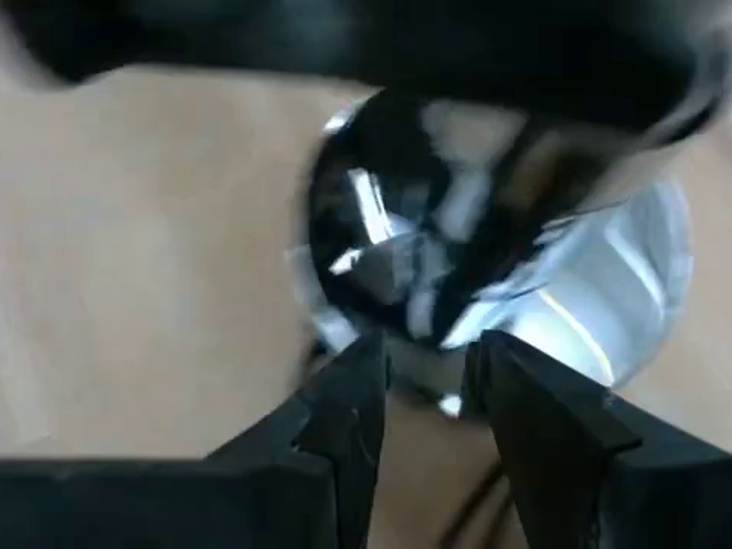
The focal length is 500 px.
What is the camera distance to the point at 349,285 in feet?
0.403

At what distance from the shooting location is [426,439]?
0.377 feet

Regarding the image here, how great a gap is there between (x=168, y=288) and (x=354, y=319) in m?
0.049

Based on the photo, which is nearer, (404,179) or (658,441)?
(658,441)

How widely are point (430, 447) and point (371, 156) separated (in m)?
0.072

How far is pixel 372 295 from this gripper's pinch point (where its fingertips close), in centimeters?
2.5

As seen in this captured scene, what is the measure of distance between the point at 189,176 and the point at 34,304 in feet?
0.166

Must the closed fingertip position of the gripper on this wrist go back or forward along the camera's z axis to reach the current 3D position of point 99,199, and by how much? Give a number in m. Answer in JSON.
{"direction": "forward", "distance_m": 0.032}

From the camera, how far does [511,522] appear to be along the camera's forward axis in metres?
0.108

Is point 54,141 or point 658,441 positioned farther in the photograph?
point 54,141

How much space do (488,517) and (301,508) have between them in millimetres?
81

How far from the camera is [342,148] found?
0.129 m

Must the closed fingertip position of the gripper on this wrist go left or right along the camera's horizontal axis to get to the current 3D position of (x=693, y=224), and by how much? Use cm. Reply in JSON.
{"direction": "right", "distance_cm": 7.2}

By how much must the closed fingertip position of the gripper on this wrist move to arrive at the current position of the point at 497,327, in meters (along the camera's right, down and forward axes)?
(0.015, -0.006, 0.011)

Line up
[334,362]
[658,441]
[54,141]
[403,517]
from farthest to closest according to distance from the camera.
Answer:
[54,141] > [403,517] > [334,362] > [658,441]

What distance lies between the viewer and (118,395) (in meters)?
0.121

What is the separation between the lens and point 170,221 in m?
0.137

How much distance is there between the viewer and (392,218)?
124 mm

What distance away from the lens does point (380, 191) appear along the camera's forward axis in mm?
125

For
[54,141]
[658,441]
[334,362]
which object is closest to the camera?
[658,441]

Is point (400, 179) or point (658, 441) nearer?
point (658, 441)

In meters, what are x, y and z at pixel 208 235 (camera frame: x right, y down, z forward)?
(-0.042, -0.010, 0.135)

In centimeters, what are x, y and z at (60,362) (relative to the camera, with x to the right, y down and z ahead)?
(-7.4, 2.1, 12.5)

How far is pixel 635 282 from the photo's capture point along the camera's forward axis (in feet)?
0.406

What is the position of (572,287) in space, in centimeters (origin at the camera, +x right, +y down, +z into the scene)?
(5.2, 0.3, 12.3)

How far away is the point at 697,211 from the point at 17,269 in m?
0.182

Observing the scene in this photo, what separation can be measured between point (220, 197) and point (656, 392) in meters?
0.122
